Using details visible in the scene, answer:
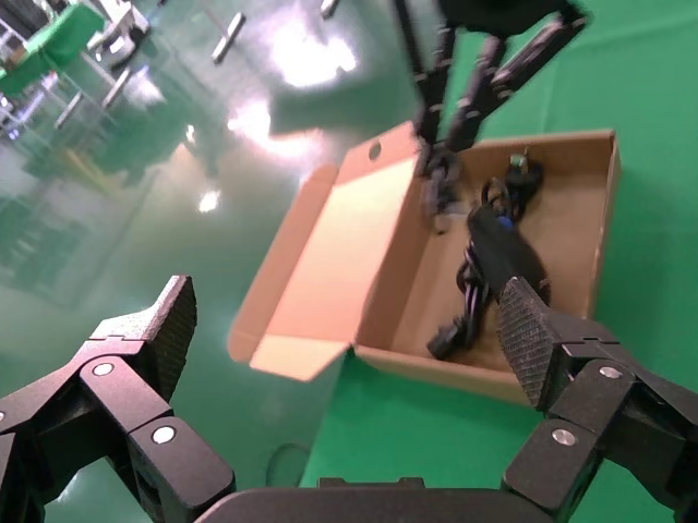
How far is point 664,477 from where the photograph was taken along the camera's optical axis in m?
0.10

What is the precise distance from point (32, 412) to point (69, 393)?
1.0 cm

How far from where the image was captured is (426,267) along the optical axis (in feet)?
1.26

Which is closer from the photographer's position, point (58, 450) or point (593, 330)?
point (58, 450)

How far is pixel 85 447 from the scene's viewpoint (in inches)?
3.89

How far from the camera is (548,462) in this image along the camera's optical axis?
8.1 centimetres

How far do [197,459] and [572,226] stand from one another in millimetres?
326

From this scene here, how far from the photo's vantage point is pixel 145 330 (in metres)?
0.12

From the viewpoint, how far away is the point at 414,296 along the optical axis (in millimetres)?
379

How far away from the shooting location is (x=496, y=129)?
43.0 cm

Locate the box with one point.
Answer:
(554, 148)

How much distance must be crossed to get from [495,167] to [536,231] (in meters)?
0.06

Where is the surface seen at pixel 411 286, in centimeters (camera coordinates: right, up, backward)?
(4.9, -2.0, -38.2)

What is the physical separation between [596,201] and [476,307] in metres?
0.11

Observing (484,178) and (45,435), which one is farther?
(484,178)

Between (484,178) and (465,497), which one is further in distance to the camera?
(484,178)

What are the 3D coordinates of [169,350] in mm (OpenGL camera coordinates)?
(-51, -25, -129)

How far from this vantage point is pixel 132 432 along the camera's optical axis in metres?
0.08
